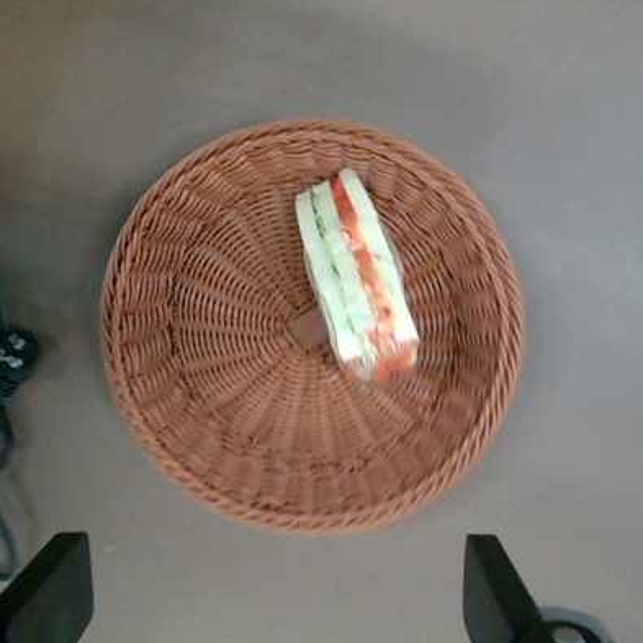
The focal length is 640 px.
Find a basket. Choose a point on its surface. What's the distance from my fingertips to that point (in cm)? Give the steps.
Where the fingertips would meet: at (282, 542), depth ~ 16.3 cm
Basket: at (197, 364), depth ~ 48.7 cm
Forward = object depth - fingertip depth = 48.7 - 16.3 = 32.4 cm
Right of the fingertips ~ -9.0 cm
Down from the fingertips ~ -3.3 cm
Straight-line distance = sqrt(forward**2 + right**2 + down**2) = sqrt(32.4**2 + (-9.0)**2 + (-3.3)**2) = 33.8 cm
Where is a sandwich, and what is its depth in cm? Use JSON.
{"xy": [357, 274], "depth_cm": 38.1}
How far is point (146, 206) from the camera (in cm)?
42.6
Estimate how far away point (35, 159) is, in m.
0.474
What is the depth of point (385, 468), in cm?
47.9
